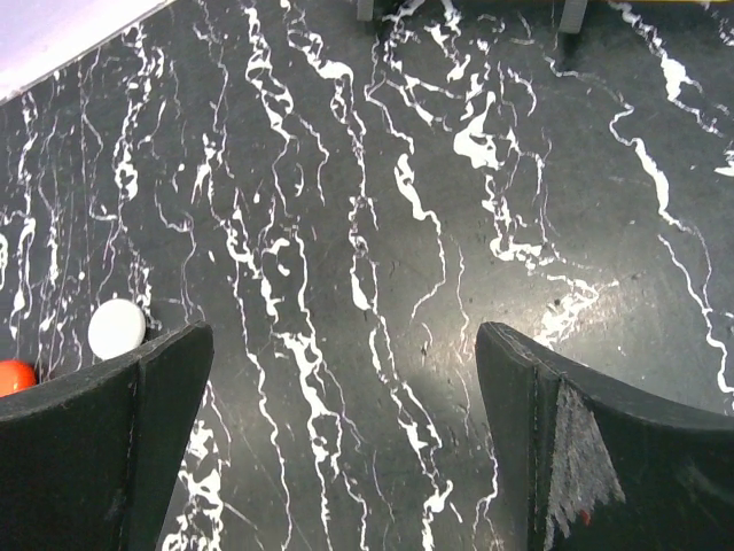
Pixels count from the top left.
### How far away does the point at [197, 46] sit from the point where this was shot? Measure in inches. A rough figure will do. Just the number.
17

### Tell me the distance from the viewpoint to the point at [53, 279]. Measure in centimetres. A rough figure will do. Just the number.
42

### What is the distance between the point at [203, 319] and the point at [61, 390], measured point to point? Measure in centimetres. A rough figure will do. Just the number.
28

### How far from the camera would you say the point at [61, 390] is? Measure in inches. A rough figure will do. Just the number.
3

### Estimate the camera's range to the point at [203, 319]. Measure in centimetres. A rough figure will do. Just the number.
35

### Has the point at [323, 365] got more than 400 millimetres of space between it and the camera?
No

